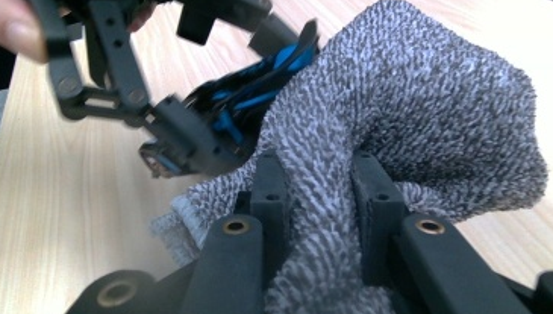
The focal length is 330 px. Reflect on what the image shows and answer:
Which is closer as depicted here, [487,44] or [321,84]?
[321,84]

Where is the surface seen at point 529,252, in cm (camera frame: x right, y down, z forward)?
(15.1, 5.7, 19.2)

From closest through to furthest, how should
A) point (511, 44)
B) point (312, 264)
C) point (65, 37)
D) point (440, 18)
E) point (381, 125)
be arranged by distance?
point (312, 264), point (381, 125), point (65, 37), point (511, 44), point (440, 18)

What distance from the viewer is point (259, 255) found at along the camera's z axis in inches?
2.39

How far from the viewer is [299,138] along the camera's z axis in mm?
93

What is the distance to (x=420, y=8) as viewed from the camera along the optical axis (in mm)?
373

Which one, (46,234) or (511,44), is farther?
(511,44)

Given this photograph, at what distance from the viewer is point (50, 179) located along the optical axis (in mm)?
281

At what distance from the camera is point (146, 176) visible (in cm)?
26.8

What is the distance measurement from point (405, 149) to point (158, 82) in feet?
1.006

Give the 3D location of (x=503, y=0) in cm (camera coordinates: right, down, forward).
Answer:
(25.8, -17.7, 36.2)

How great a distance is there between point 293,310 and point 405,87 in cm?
6.7

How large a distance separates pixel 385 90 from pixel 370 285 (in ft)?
0.176

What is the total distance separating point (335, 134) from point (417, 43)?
3.8cm

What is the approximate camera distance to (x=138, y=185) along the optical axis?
0.264 meters

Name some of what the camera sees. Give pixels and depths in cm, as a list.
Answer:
- grey cloth [420, 109]: 9.4 cm

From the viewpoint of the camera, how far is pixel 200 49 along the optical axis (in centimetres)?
37.8

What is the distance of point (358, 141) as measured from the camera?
9.7 centimetres
